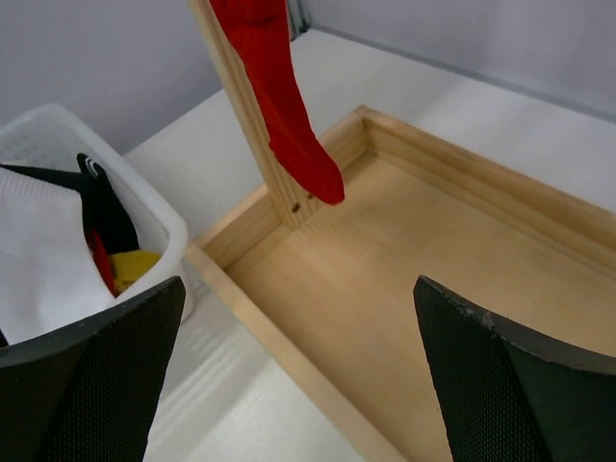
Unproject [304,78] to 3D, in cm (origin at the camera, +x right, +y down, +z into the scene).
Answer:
(-0.5, -22.5, 54.2)

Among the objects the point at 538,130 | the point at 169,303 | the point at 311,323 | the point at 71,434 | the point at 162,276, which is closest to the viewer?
the point at 71,434

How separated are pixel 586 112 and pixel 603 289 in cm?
22.7

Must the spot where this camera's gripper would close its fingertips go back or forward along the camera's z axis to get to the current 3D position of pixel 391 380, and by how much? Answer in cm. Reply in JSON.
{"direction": "forward", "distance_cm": 12.3}

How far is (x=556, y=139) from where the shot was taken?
0.377 m

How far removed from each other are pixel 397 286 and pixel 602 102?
31.3 cm

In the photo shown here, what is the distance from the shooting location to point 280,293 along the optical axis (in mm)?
336

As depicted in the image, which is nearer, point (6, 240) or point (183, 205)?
point (6, 240)

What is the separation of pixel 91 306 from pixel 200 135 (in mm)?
302

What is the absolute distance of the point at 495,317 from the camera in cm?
10.4

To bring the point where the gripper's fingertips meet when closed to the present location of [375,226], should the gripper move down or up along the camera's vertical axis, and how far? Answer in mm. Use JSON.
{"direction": "up", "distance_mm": 27}

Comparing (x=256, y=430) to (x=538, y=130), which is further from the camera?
(x=538, y=130)

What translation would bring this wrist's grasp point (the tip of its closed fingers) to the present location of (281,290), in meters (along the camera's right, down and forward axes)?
(-0.020, 0.030, 0.188)

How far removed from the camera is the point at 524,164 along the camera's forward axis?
1.202ft

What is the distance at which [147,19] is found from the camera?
1.731 feet

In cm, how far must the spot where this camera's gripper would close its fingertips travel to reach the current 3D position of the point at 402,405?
16.5

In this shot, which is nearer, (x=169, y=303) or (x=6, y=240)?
(x=169, y=303)

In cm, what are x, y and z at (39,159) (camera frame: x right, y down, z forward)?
(-32.4, -9.1, 45.1)

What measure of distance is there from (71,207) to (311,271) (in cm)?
20.9

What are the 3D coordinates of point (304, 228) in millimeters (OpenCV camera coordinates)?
(-3, -6, 373)

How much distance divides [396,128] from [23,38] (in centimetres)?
46.0

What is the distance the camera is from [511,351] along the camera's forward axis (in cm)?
8.3

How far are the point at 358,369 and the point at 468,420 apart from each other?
18.5 cm

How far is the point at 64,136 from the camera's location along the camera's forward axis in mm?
434

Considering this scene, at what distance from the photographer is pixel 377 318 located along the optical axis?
0.992 ft

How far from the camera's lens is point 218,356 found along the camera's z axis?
0.317 meters

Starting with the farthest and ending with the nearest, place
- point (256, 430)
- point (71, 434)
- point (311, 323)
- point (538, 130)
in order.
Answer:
1. point (538, 130)
2. point (311, 323)
3. point (256, 430)
4. point (71, 434)
